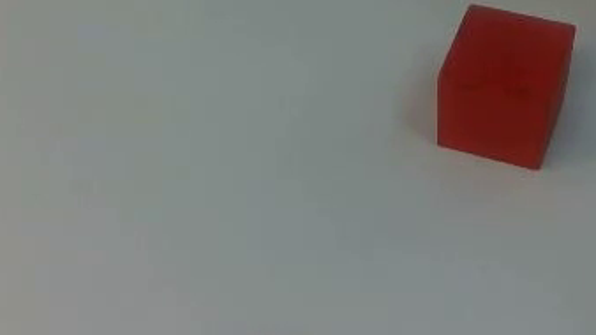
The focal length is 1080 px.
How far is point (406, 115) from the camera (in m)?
0.519
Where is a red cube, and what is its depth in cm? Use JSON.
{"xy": [501, 81], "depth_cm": 46.2}
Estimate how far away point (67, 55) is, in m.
0.559
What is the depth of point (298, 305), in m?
0.454
